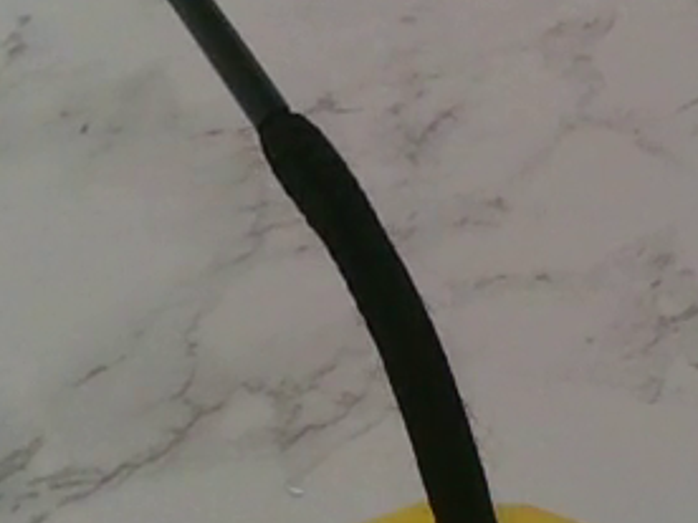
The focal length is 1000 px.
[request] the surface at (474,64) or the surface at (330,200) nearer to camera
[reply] the surface at (330,200)
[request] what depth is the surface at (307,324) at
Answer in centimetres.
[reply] 25.4 cm.
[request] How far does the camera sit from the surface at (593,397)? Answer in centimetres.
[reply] It's about 24.1 cm away.
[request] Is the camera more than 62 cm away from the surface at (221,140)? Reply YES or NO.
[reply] NO
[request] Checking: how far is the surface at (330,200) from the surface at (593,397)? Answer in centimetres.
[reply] ~18.4 cm
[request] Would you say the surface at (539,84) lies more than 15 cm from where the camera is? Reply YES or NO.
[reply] YES
